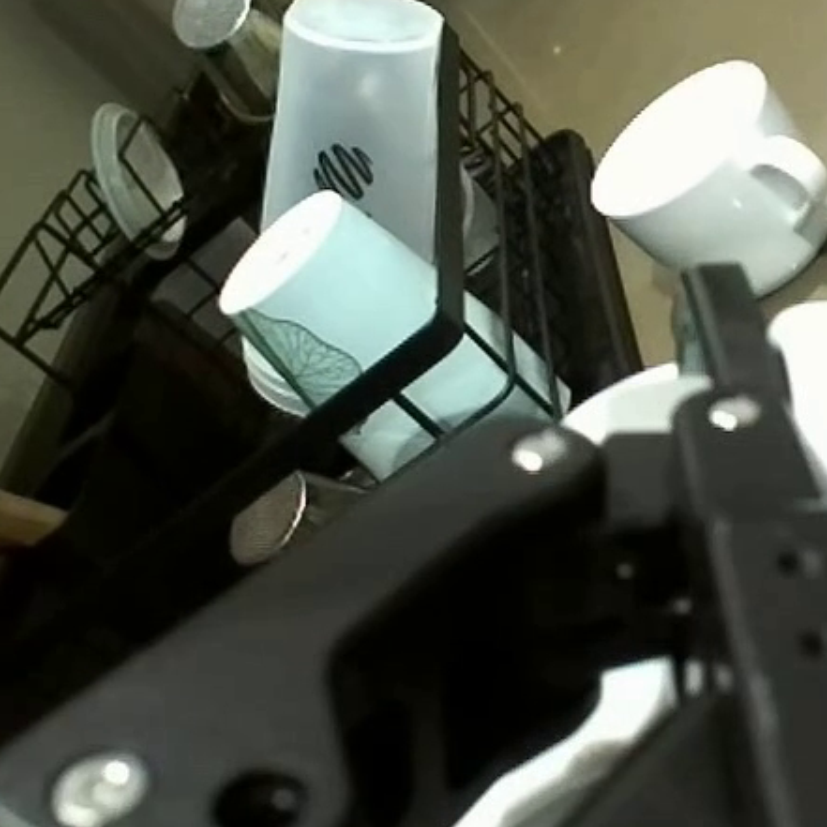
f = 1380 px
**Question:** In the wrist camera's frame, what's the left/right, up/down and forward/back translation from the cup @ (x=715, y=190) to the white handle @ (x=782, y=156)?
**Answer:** right by 0.026 meters, then up by 0.013 meters, then back by 0.008 meters

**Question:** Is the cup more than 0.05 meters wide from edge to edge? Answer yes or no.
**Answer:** yes

